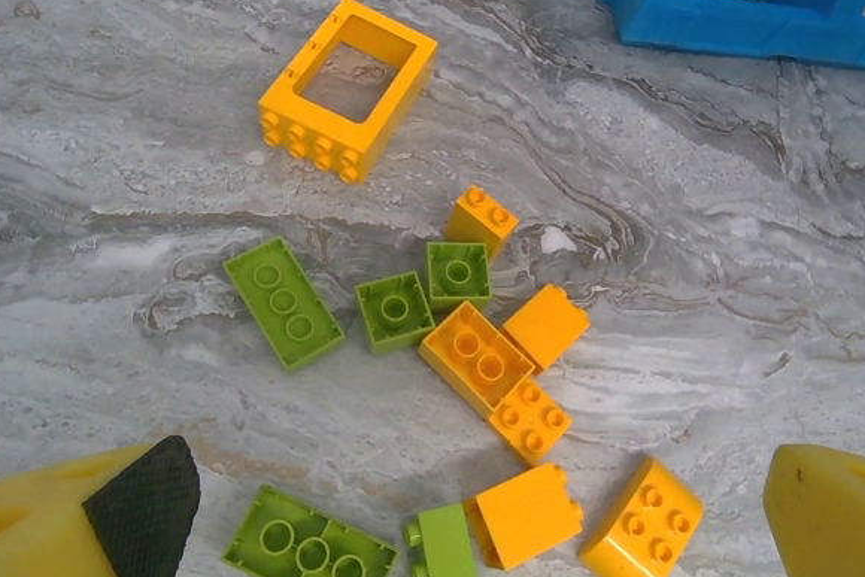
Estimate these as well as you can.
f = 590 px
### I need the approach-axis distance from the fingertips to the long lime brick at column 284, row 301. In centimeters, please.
Close to 18.1 centimeters.

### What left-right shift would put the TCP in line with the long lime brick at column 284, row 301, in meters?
I'd say 0.093 meters to the left.

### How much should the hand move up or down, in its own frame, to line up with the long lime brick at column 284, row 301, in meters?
Go 0.072 meters down.

